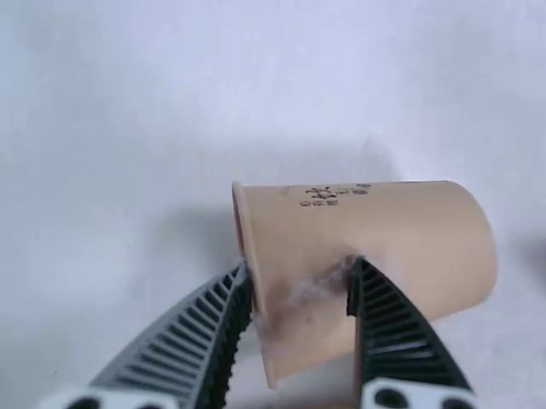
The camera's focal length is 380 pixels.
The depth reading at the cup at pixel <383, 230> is 135 mm.
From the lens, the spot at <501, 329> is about 169 mm away.
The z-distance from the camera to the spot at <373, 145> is 174 mm.
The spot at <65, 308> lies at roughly 169 mm from the camera.
